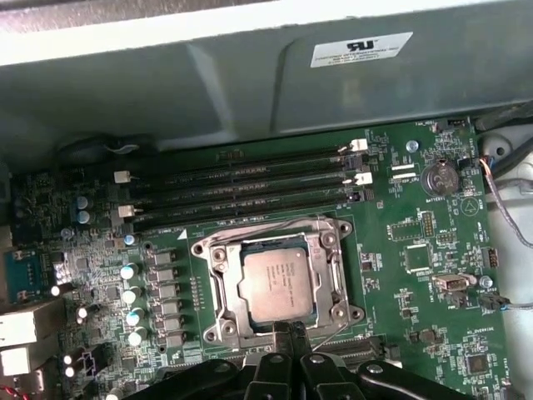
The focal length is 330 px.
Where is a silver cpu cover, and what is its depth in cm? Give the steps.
Pixel: (278, 271)
Edges: (213, 291), (343, 272)
Size in the image = sqrt((343 - 213)^2 + (291 - 272)^2) = 131 px
Actual size ≈ 8.2 cm
Depth = focal length * actual size / size in the image = 330 * 8.2 / 131 = 20.7 cm
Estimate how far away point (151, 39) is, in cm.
6.4
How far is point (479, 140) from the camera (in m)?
0.234
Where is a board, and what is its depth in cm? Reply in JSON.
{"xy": [413, 237], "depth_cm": 21.4}
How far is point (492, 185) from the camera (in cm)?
19.6
